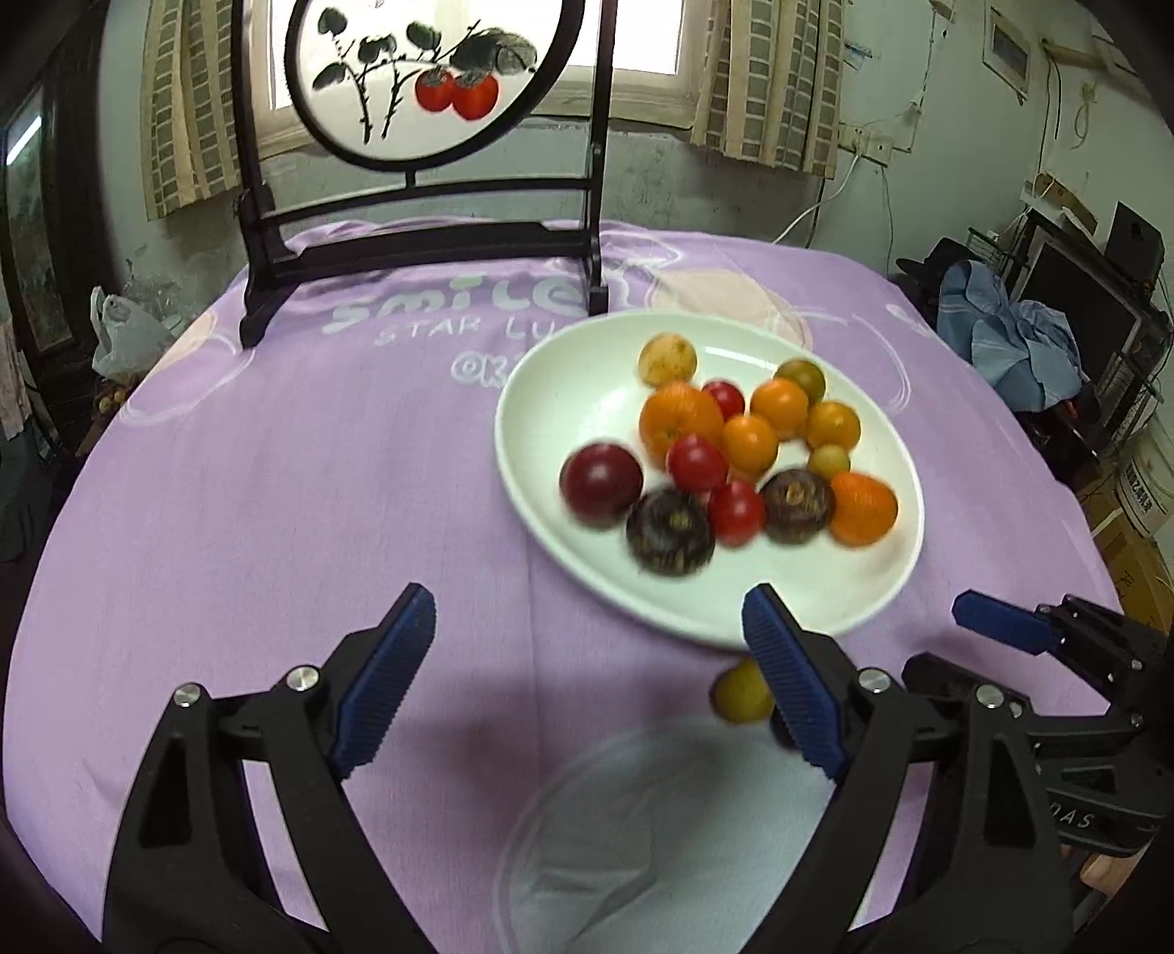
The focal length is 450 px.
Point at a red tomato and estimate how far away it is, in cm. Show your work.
Location: (735, 508)
Opposite edges: (722, 485), (750, 540)
Size in the image = √((750 - 722)² + (540 - 485)²) = 62 px
Actual size ≈ 3.0 cm
Depth = focal length × actual size / size in the image = 450 × 3.0 / 62 = 21.8 cm
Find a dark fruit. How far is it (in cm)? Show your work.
Location: (670, 538)
Opposite edges: (653, 491), (683, 574)
Size in the image = √((683 - 653)² + (574 - 491)²) = 88 px
Actual size ≈ 4.0 cm
Depth = focal length × actual size / size in the image = 450 × 4.0 / 88 = 20.5 cm
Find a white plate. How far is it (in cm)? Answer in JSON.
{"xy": [572, 392], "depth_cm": 28.1}
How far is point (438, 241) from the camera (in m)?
0.379
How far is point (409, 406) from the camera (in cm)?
27.4
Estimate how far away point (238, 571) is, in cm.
18.3
